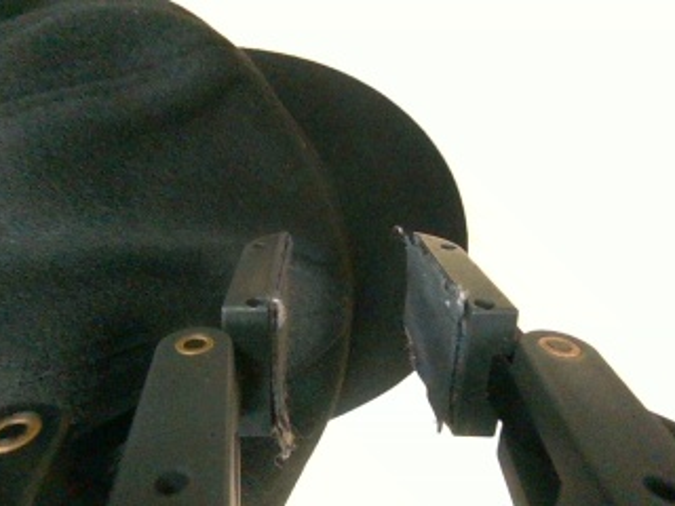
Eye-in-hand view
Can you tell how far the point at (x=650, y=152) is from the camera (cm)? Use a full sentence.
From where the picture was taken, the point at (x=650, y=152) is about 27.8 centimeters away.
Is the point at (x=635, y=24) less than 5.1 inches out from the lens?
no
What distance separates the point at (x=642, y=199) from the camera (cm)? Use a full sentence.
From the viewpoint of this photo, the point at (x=642, y=199) is 27.8 centimeters away.
